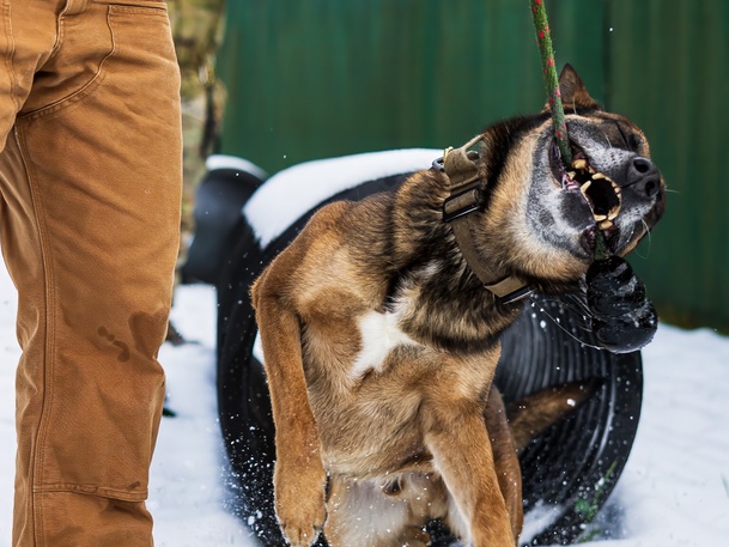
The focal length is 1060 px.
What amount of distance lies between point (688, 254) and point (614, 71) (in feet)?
4.68

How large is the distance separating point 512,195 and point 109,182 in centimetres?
100

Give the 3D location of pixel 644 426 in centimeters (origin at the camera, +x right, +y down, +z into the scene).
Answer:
(122, 67, 455)

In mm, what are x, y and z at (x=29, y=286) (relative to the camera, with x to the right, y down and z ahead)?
(-641, 26, 2059)

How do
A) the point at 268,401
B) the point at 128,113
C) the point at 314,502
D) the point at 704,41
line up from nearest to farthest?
1. the point at 128,113
2. the point at 314,502
3. the point at 268,401
4. the point at 704,41

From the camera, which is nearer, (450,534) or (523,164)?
(523,164)

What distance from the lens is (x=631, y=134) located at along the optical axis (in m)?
2.50

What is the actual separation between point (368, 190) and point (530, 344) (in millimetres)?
1087

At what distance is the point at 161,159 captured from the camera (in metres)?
2.07

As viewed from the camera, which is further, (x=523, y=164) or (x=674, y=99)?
(x=674, y=99)

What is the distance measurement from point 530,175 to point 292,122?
344 inches

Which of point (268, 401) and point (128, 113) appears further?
point (268, 401)

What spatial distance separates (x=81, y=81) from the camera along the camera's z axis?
1937mm

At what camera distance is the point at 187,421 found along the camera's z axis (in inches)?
168

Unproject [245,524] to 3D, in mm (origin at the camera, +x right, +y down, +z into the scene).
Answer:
(-377, 799, 3350)

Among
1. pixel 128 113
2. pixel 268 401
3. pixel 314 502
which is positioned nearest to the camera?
pixel 128 113

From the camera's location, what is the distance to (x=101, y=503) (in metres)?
2.08

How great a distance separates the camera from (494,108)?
863cm

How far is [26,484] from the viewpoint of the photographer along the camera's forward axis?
2.05m

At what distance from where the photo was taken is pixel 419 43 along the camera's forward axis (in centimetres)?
961

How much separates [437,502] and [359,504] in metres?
0.23

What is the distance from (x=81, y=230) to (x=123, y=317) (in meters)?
0.18

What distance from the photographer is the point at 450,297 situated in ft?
8.44
